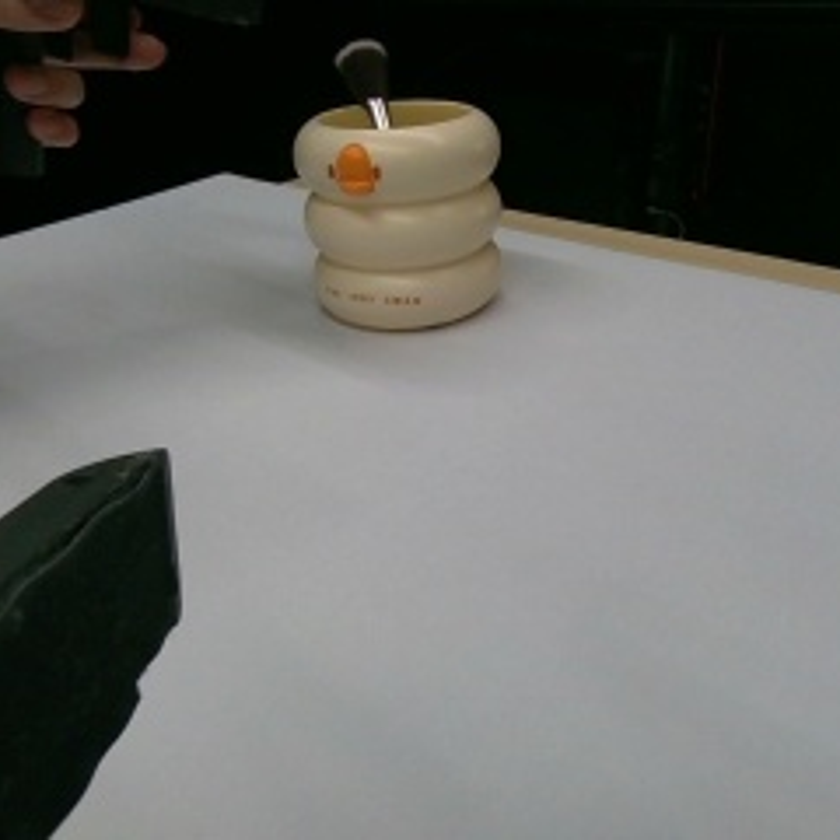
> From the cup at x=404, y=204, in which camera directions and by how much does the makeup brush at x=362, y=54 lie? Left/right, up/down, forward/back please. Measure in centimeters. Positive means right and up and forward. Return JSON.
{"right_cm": -2.4, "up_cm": 8.8, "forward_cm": 3.4}
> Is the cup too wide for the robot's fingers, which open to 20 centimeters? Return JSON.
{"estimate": false}
